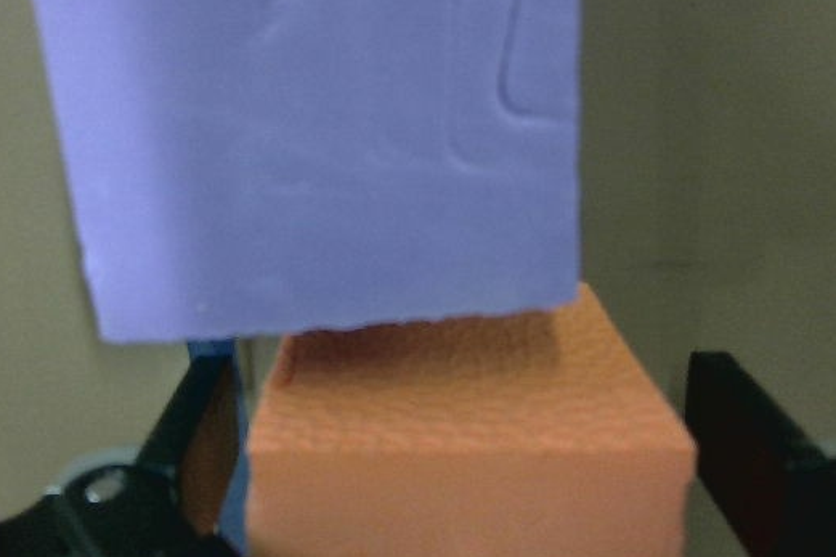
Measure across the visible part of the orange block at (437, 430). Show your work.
Actual size: about 5.7 cm
Edges: (251, 430), (685, 430)
Apparent size = 685 - 251 = 434 px
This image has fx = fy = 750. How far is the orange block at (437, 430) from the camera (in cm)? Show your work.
Depth = focal length * actual size / apparent size = 750 * 5.7 / 434 = 9.9 cm
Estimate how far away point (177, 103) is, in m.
0.083
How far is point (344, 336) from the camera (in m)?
0.123
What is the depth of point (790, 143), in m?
0.147
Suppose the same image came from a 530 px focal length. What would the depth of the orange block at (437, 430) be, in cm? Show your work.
Depth = focal length * actual size / apparent size = 530 * 5.7 / 434 = 7.0 cm
